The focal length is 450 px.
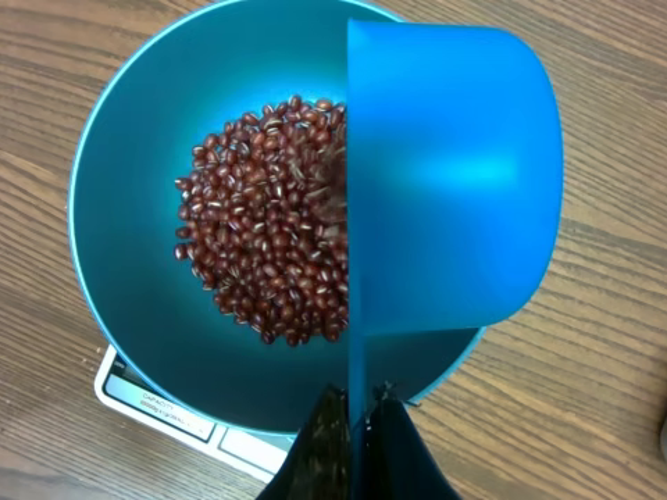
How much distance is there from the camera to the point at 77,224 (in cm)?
17.4

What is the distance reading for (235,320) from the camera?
0.23m

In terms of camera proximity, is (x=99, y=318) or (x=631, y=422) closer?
(x=99, y=318)

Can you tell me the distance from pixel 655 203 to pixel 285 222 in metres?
0.22

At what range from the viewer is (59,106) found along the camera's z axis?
10.79 inches

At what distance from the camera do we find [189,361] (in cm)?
19.2

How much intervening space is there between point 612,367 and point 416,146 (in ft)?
0.82

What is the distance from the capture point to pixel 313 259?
21.4cm

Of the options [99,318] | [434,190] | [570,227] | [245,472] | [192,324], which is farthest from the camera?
[245,472]

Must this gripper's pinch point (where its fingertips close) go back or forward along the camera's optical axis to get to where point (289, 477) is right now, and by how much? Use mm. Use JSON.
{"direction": "back", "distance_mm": 35}

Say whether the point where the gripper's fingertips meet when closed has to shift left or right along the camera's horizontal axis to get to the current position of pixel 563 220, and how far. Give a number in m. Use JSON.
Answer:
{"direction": "right", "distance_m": 0.131}

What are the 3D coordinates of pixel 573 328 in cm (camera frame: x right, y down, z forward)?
(14.7, 4.8, 26.5)

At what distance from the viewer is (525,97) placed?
95 mm

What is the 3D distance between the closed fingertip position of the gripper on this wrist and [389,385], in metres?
0.09

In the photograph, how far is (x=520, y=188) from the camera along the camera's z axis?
9.3cm

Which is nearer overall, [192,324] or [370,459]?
[370,459]

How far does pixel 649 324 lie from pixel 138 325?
0.28m

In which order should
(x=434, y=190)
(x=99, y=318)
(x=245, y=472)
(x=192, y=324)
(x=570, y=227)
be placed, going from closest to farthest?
(x=434, y=190), (x=99, y=318), (x=192, y=324), (x=570, y=227), (x=245, y=472)

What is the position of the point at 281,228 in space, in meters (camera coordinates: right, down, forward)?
(-0.024, -0.010, 0.214)

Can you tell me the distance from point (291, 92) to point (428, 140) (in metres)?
0.14

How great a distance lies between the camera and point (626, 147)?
258 mm

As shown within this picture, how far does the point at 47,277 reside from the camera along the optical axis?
279 millimetres

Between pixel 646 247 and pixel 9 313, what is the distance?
386 mm

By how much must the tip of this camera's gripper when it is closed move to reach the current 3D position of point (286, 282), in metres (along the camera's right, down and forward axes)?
(-0.029, -0.019, 0.122)

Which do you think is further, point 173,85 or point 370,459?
point 173,85

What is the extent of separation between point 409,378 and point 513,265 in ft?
0.31

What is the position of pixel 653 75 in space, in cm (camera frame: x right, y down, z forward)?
(19.4, -10.6, 25.5)
